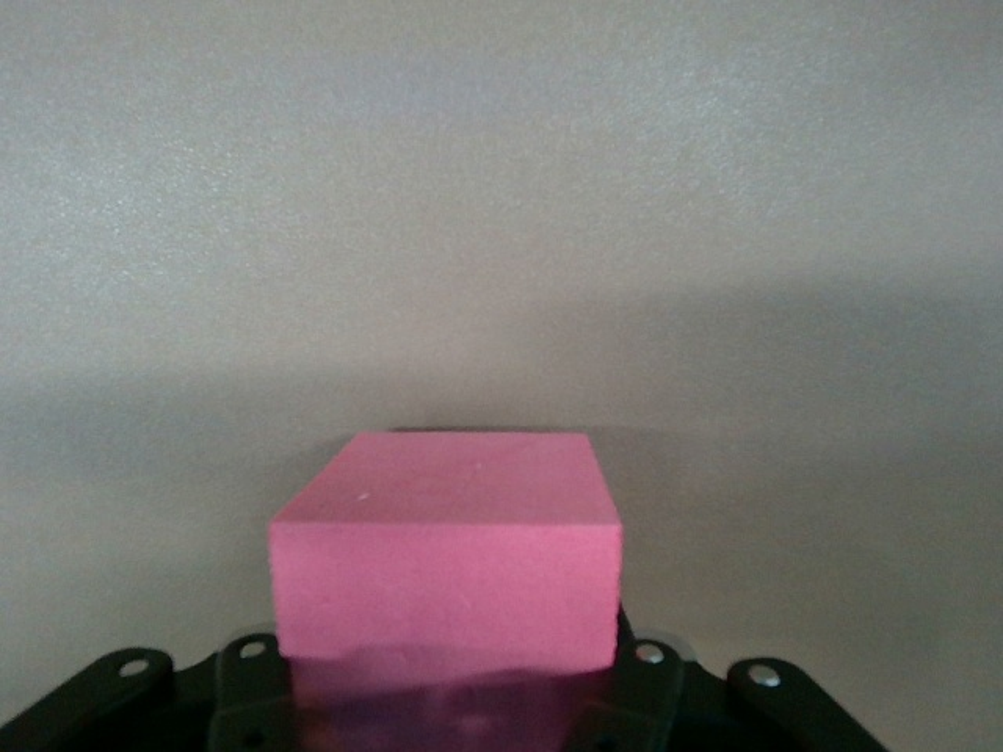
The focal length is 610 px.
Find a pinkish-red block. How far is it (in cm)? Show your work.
Location: (441, 556)
Edges: (273, 571), (621, 543)
Apparent span = √((621 − 273)² + (571 − 543)²) = 349 px
True span ≈ 6.0 cm
Depth = focal length × true span / apparent span = 610 × 6.0 / 349 = 10.5 cm
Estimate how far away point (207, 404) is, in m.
0.166
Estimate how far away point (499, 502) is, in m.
0.111
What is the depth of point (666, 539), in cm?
17.3
